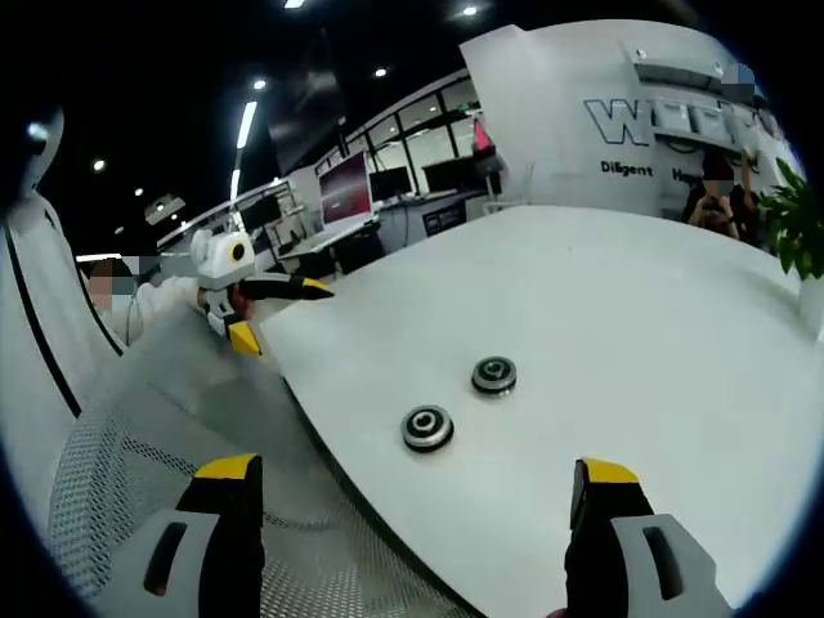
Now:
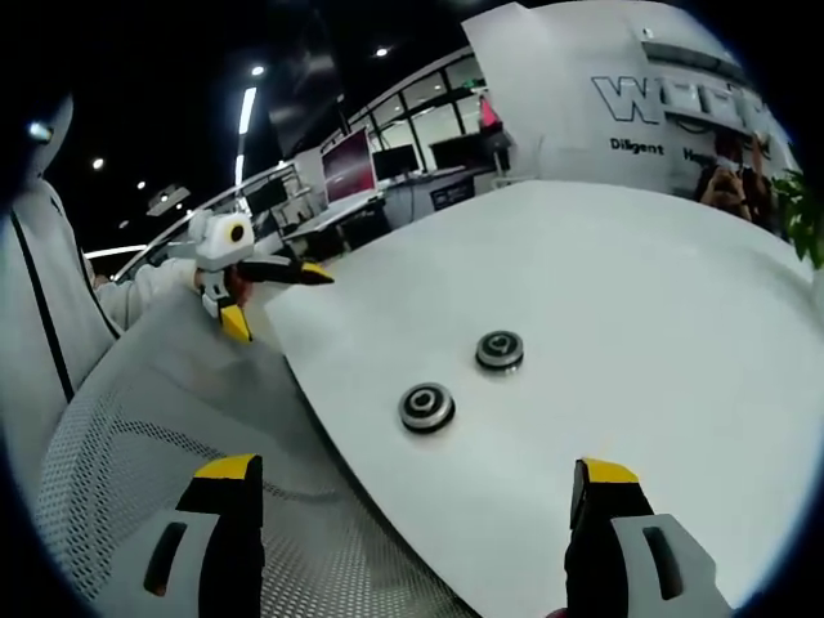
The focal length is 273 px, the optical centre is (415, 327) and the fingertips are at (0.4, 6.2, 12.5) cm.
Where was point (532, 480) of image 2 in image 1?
[528, 496]
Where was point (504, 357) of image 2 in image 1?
[498, 381]
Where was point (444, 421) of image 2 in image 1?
[444, 441]
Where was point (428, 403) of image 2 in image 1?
[429, 424]
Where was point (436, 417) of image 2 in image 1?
[436, 437]
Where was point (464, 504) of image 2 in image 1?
[465, 517]
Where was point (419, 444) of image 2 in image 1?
[420, 462]
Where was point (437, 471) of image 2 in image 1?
[439, 488]
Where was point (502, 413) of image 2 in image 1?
[498, 434]
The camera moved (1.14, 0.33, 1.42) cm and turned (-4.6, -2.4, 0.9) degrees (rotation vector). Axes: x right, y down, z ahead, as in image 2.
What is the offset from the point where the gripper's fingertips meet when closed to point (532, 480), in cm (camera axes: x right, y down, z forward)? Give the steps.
Same point in image 1: (528, 496)
Lens distortion: too large to triangulate
Depth by eye ≈ 14.3 cm
Right of the camera ≈ 7.5 cm
Down from the camera ≈ 9.9 cm
Offset = (right, down, depth) - fingertips = (7.5, 9.9, 14.3) - (0.4, 6.2, 12.5) = (7.1, 3.7, 1.8) cm
Between the fingers? no
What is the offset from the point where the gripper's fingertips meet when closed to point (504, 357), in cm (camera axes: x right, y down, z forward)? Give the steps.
Same point in image 1: (498, 381)
Lens distortion: small
With the camera's turn undone = (498, 381) rotated by (4.6, 2.4, -0.9) degrees = (510, 358)
Shift in x = 510 - 504 = 6 px, too small to triangulate
Depth by eye ≈ 21.8 cm
Right of the camera ≈ 7.4 cm
Down from the camera ≈ 2.5 cm
Offset = (right, down, depth) - fingertips = (7.4, 2.5, 21.8) - (0.4, 6.2, 12.5) = (7.0, -3.7, 9.3) cm
Between the fingers? no
